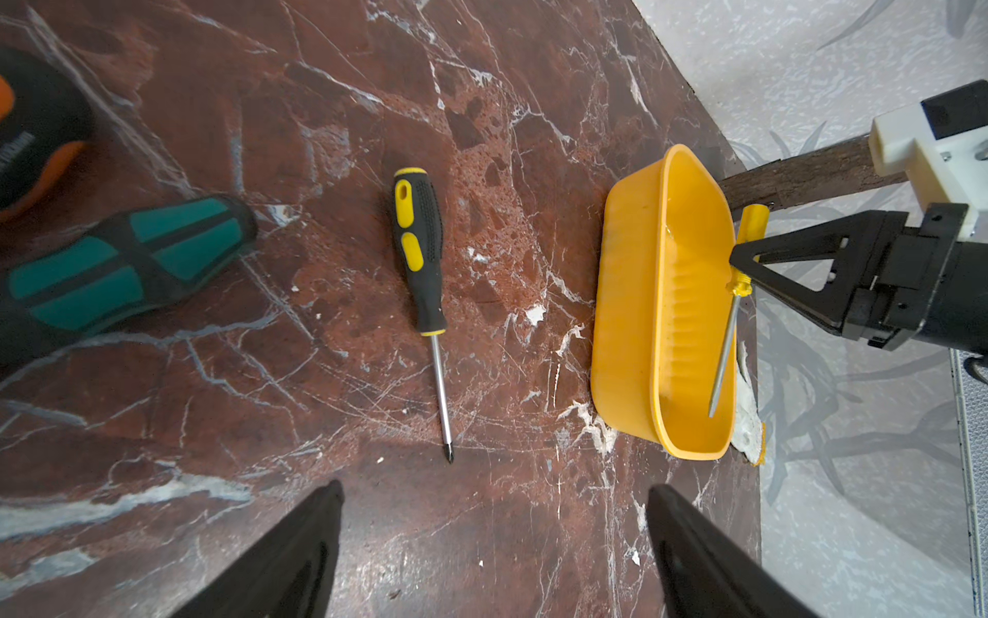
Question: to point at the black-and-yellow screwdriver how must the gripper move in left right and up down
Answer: 3.8 cm to the left, 4.5 cm up

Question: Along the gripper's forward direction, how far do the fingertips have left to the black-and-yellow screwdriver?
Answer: 11.6 cm

